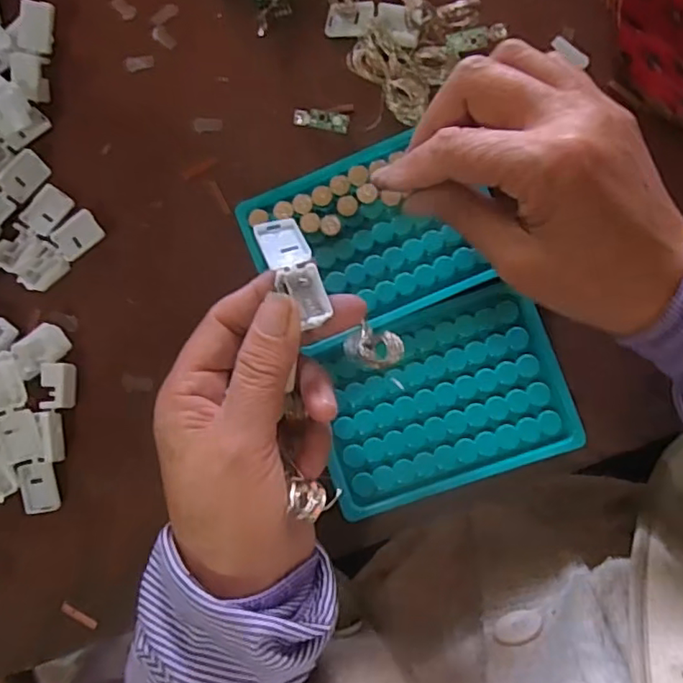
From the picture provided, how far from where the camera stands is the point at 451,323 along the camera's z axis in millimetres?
311

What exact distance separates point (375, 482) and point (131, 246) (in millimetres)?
196

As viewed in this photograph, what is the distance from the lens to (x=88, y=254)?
0.33 meters

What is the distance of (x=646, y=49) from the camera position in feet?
1.01

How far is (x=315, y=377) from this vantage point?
24.7cm

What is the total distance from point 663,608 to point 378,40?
12.71 inches

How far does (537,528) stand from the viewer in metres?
0.37

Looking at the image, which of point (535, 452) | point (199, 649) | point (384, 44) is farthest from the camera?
point (384, 44)

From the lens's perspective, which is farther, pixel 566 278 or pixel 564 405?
pixel 564 405

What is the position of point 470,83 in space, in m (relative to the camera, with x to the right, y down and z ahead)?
(0.054, -0.107, 0.235)

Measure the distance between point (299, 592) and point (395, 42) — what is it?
0.971ft

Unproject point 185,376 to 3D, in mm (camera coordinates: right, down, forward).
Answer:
(-67, 15, 242)

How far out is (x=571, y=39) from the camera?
1.066ft

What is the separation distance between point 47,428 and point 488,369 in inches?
9.69

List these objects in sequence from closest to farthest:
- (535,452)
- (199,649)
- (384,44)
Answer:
(199,649)
(535,452)
(384,44)

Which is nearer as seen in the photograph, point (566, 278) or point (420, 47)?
point (566, 278)

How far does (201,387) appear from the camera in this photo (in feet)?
0.80

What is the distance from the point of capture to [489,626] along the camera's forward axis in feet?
0.98

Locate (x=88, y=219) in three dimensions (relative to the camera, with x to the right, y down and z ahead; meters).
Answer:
(-0.146, -0.070, 0.327)

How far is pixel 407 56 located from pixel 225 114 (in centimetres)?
11.3

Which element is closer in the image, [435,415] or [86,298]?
[435,415]

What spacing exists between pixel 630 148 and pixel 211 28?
0.851 ft

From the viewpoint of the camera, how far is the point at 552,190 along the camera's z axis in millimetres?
207
